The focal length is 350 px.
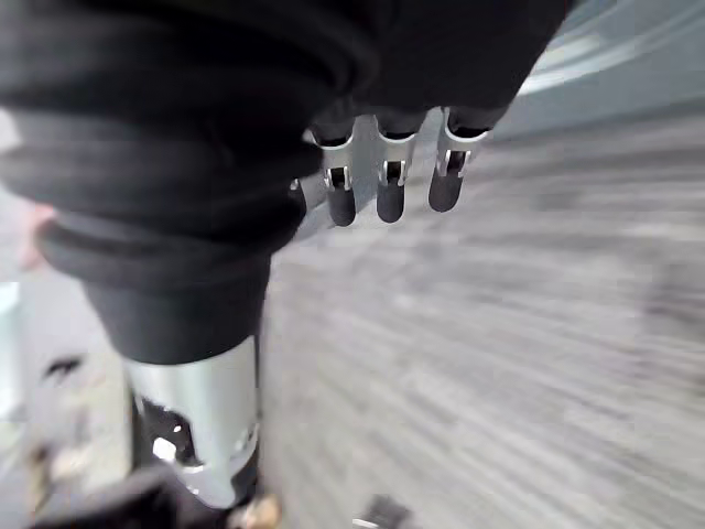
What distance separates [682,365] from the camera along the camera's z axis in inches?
18.21

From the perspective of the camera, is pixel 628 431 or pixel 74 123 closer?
pixel 74 123

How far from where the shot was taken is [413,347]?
34.90 inches

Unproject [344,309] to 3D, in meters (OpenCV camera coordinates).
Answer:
(0.028, 0.092, 1.149)

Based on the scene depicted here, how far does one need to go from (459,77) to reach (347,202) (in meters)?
0.110

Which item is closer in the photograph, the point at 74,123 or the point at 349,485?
the point at 74,123

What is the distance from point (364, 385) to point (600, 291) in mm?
684

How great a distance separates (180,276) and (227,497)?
65mm

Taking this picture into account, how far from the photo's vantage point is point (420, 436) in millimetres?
875

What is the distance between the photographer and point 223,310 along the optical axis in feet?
0.206

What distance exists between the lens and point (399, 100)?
0.248 feet

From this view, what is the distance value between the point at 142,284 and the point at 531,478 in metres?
0.797

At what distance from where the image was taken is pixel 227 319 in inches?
2.54

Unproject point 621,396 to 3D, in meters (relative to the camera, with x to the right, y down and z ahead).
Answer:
(0.430, 0.173, 0.523)

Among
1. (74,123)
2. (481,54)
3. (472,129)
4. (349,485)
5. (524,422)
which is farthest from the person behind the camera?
(349,485)

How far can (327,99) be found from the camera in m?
0.060

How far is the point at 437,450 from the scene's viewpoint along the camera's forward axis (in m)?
0.830

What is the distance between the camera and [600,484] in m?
0.549

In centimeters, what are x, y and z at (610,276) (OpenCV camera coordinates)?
(41.8, -0.8, 53.0)

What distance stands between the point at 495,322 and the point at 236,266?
724mm

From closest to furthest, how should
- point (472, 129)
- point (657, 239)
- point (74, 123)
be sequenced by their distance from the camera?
point (74, 123) < point (472, 129) < point (657, 239)

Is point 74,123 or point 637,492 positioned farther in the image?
point 637,492

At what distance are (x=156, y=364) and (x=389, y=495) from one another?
3.586 feet
